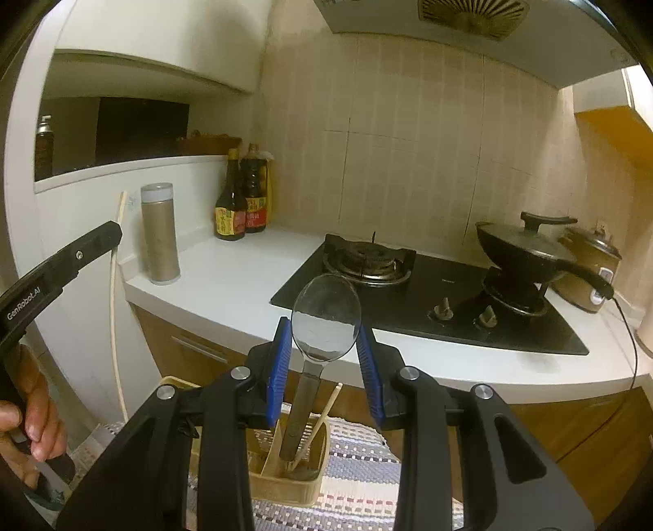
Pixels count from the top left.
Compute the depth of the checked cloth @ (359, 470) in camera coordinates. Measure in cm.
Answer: 25.8
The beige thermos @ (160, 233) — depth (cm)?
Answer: 40.9
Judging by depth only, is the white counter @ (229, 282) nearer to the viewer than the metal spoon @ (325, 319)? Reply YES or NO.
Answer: NO
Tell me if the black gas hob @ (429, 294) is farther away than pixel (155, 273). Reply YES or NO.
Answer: YES
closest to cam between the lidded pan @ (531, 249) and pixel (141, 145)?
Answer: lidded pan @ (531, 249)
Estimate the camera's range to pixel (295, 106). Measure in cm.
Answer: 75.8
